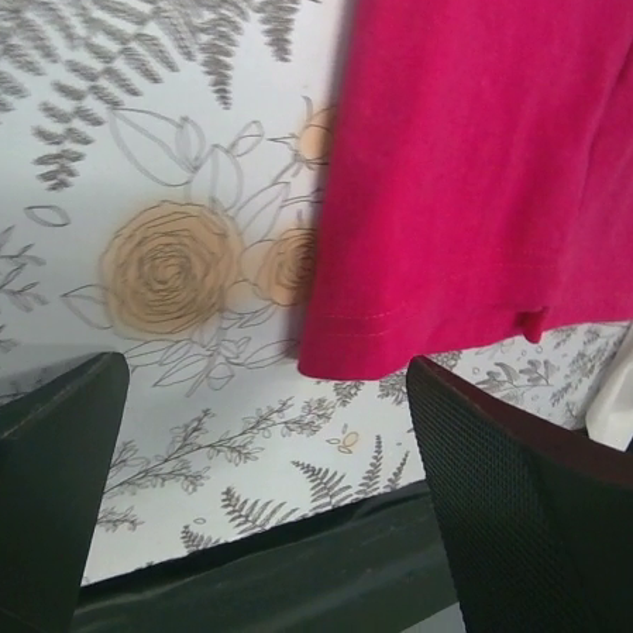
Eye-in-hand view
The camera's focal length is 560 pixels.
(1) Need the left-right offset of the red cloth at x=533, y=100 wrt the fingertips.
Solution: 3.6 inches right.
(2) Suppose you drive the end effector forward by 7 inches. Would you still come up short of the red cloth at x=533, y=100? (yes/no)
Solution: No.
